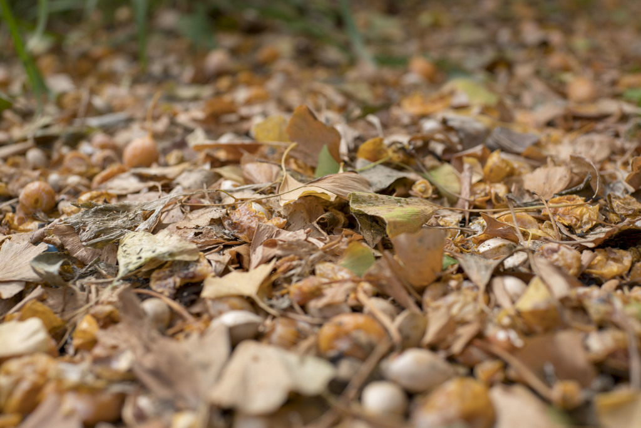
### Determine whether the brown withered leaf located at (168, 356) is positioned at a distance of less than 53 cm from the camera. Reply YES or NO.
YES

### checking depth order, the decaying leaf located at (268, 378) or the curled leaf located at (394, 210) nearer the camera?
decaying leaf

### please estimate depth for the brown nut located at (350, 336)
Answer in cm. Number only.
23.4

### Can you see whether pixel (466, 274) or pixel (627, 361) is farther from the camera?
pixel (466, 274)

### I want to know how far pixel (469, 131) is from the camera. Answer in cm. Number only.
38.4

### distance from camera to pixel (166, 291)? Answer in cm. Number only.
26.4

